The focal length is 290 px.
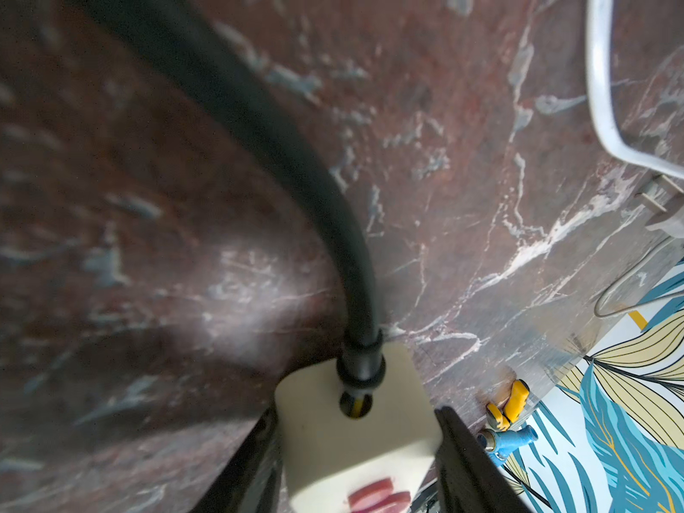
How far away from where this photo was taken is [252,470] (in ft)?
0.230

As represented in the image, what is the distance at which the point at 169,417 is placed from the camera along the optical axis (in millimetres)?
77

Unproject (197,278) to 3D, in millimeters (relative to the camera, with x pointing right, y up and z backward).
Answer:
(-28, -4, -58)

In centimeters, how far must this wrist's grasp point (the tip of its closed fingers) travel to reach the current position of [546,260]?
12.2

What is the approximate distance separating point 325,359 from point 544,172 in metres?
0.096

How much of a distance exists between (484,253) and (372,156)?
0.232 feet

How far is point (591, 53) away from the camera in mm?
72

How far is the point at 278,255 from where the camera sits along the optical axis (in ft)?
0.209

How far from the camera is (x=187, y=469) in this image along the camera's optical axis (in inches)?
3.73

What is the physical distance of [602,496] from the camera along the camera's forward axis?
0.563 meters

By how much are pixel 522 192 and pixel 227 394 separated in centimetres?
11.1

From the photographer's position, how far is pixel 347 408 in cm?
7.9

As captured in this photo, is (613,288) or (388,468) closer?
(388,468)

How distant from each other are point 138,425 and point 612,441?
83.0 cm

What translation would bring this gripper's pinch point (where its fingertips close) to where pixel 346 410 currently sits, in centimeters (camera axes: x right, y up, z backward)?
(-0.4, 1.0, 1.6)

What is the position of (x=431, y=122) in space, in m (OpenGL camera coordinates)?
(0.020, 0.028, -0.062)

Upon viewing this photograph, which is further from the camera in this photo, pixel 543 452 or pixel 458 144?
pixel 543 452

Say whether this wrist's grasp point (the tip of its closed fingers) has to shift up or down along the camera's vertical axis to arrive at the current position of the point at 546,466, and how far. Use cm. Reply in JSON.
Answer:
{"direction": "down", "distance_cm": 41.2}

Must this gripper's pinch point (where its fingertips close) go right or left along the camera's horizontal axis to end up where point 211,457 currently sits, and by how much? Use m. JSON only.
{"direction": "left", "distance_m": 0.048}

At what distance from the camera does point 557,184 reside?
0.105 meters

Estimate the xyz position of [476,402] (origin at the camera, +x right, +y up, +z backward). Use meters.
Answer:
(0.127, -0.127, -0.262)

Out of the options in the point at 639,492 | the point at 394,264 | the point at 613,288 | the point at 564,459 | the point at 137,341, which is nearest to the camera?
the point at 137,341

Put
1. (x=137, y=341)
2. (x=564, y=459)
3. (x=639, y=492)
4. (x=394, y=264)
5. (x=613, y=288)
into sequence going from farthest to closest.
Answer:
(x=564, y=459), (x=639, y=492), (x=613, y=288), (x=394, y=264), (x=137, y=341)

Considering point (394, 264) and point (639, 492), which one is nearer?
point (394, 264)

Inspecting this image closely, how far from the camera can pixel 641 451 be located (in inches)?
20.33

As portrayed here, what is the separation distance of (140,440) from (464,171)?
0.107 meters

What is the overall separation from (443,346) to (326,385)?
80 mm
